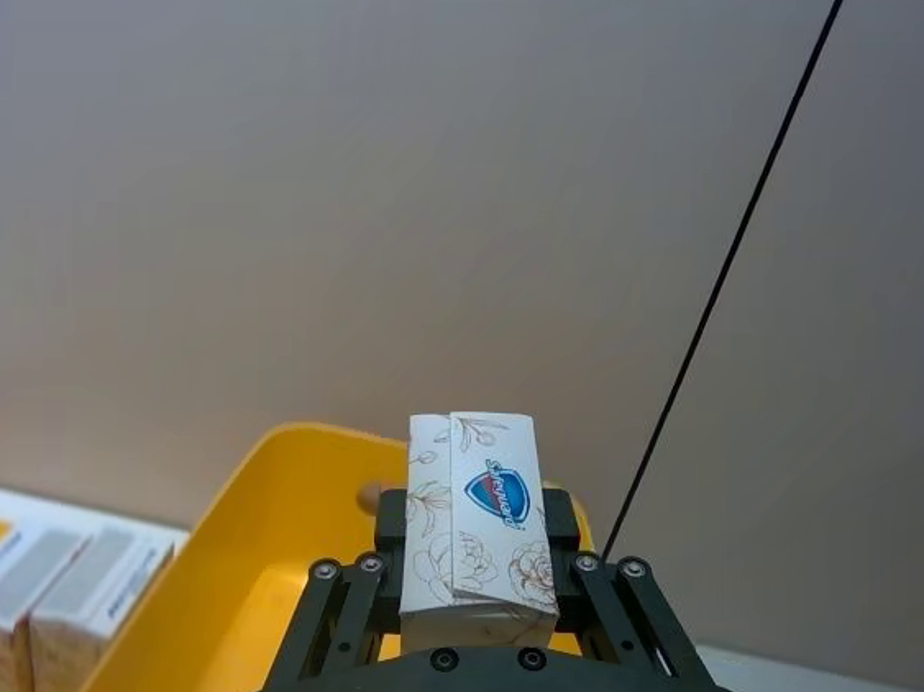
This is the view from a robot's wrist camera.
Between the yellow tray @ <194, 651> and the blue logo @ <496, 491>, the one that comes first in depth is the blue logo.
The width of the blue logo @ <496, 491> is 0.6 inches.
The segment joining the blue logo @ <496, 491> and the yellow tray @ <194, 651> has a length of 10.0 inches.
